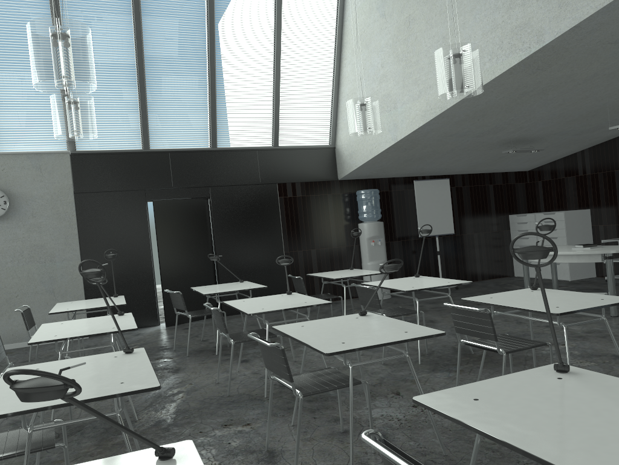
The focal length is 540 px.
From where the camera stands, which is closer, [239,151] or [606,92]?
[606,92]

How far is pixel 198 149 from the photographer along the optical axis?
8055 mm

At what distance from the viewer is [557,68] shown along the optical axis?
5.32 m

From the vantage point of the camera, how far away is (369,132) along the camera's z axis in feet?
19.7

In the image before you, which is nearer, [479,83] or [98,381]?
[98,381]

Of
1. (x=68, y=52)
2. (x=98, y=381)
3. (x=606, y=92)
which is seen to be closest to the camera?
(x=98, y=381)

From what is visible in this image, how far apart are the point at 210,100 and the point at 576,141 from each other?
574 cm

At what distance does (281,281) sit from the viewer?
8492mm

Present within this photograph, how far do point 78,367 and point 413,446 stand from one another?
1.87 m

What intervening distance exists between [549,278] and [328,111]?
4.81 metres

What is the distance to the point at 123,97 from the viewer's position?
24.5 feet

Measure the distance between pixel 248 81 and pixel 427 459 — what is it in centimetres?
645

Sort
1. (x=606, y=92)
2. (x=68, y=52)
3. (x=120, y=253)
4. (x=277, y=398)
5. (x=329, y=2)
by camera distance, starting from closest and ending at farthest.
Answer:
(x=68, y=52) < (x=277, y=398) < (x=606, y=92) < (x=120, y=253) < (x=329, y=2)

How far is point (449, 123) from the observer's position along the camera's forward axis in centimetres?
660

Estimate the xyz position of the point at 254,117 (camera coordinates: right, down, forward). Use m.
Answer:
(-0.85, -1.76, 8.23)

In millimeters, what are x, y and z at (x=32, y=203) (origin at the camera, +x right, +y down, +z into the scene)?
(-3626, -384, 7028)

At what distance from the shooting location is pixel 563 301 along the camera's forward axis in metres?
3.49

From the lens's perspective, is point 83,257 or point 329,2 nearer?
point 83,257

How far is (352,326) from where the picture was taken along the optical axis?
3.24 metres

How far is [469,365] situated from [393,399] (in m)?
1.01

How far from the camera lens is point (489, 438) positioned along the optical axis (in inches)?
59.8

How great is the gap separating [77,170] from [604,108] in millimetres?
7057

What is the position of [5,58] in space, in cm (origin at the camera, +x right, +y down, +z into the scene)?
(-387, -221, 682)
